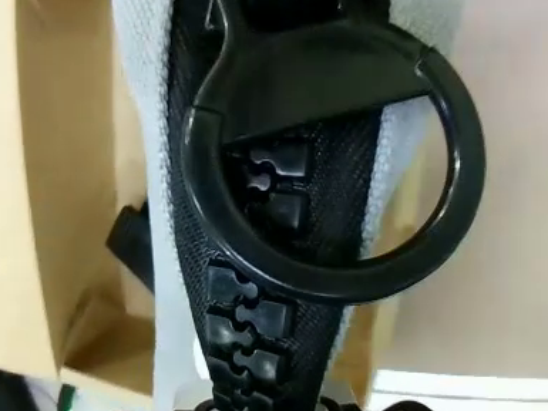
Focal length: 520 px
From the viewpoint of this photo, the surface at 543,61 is 9.4 in away.
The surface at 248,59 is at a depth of 2.7 in.
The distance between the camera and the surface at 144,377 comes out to 11.4 in.
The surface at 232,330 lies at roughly 3.2 in from the camera.
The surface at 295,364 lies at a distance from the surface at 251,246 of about 1.0 in.
